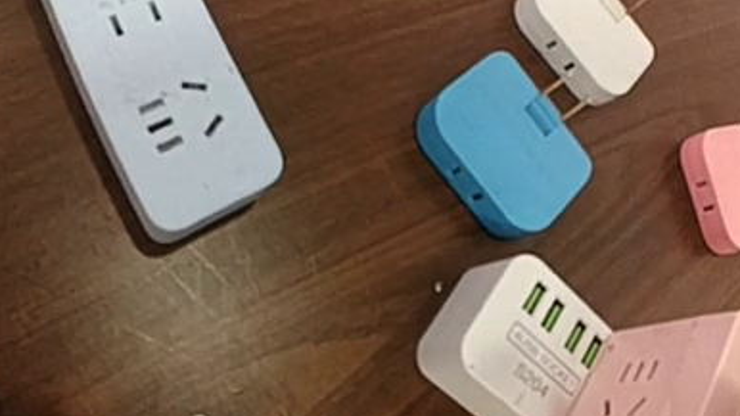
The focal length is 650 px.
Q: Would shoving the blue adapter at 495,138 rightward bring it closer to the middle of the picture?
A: no
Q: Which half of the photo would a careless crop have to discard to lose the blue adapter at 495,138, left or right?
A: right
